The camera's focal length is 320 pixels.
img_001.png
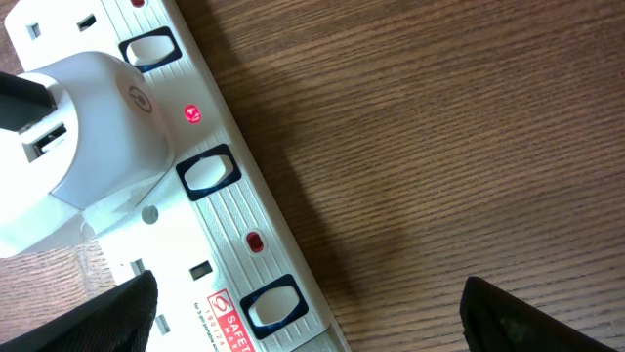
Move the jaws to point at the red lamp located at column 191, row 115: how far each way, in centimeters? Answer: 4.4 left, 4.2 up
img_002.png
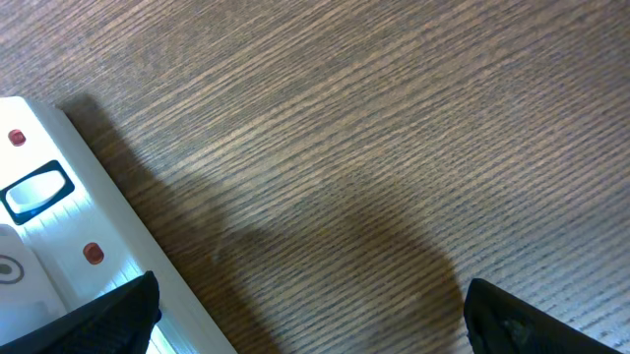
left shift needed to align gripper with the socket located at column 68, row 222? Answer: Yes
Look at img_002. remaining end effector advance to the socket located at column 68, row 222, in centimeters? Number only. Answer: 1.7
